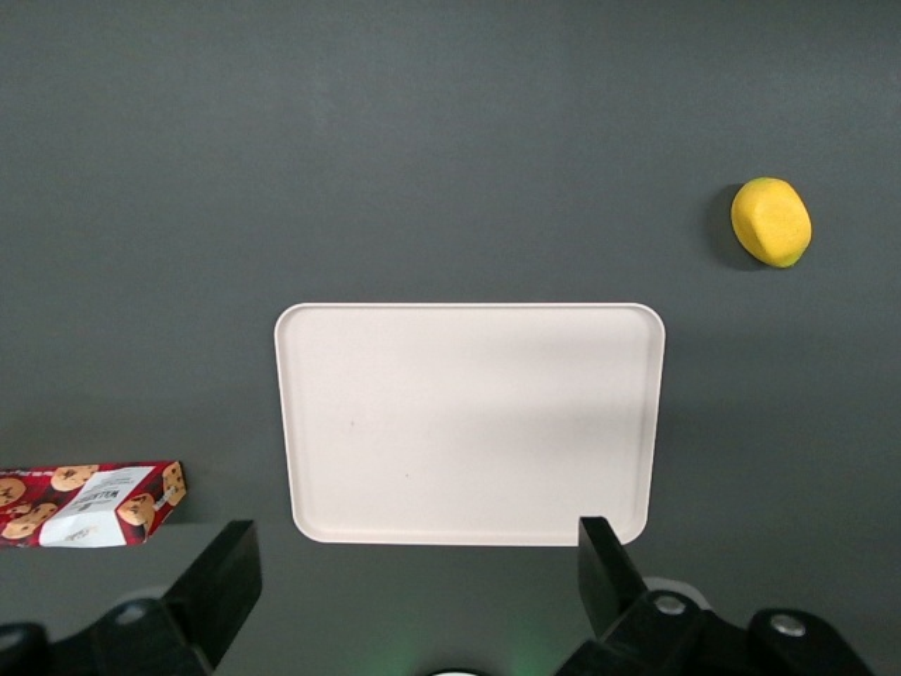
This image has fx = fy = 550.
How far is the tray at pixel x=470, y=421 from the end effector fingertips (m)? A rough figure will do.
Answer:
Approx. 0.40 meters.
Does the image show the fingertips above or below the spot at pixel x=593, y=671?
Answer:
Above.
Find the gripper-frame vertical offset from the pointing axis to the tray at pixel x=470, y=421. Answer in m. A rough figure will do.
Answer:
Down 0.09 meters.
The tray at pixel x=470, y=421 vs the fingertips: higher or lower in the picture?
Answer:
Higher.
